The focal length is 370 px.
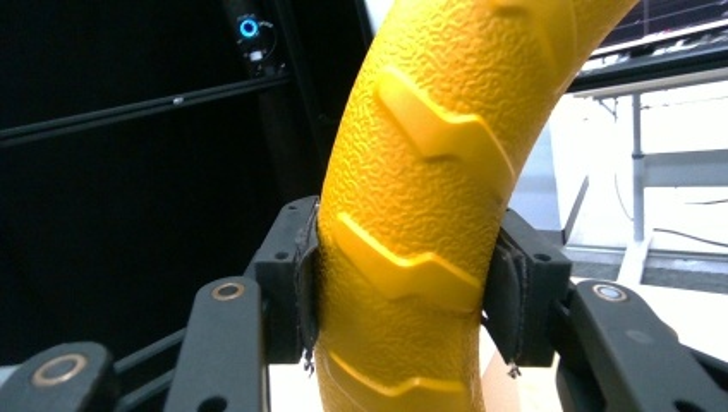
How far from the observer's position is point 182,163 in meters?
1.263

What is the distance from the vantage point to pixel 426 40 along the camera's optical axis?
62mm

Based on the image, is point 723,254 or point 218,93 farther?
point 723,254

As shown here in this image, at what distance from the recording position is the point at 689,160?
1.343m

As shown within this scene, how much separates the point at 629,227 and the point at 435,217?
206.8cm

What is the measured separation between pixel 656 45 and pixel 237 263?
5.611ft

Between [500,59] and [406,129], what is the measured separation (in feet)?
0.062

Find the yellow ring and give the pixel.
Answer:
(430, 172)

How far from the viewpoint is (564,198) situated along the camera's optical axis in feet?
5.573

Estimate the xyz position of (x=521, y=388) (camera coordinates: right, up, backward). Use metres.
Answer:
(0.151, -0.176, -0.355)

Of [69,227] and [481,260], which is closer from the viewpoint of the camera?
[481,260]

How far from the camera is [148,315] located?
1.214 metres

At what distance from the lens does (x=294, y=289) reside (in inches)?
2.83

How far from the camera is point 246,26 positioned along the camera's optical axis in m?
1.372

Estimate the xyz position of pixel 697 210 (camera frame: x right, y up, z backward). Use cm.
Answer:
(152.5, -2.2, -168.8)

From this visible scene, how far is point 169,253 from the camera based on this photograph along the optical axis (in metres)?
1.249

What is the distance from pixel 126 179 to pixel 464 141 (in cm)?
130.7
